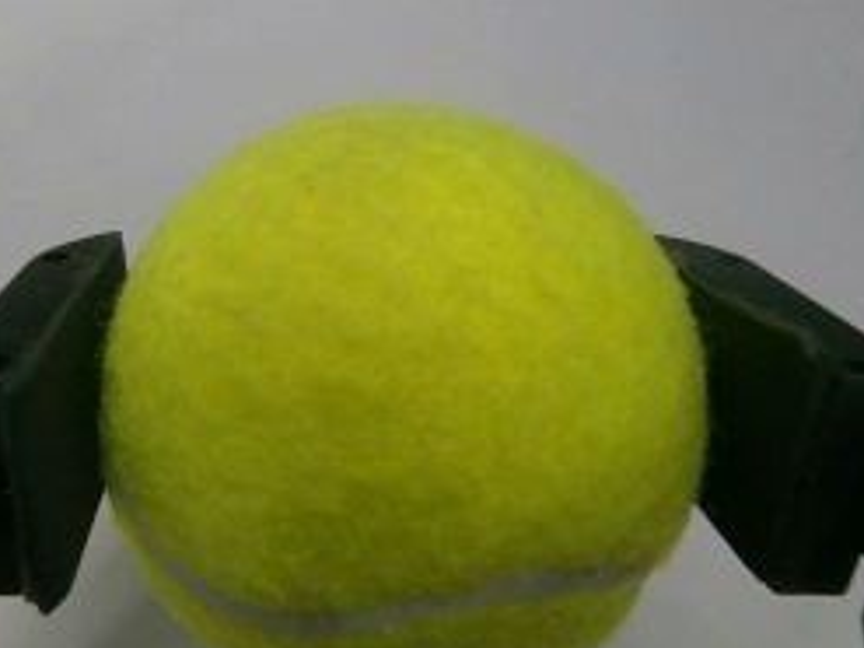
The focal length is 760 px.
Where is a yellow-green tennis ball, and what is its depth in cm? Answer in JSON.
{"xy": [407, 355], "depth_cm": 7.1}
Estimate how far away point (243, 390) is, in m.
0.07
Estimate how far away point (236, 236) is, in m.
0.08
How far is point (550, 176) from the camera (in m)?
0.08
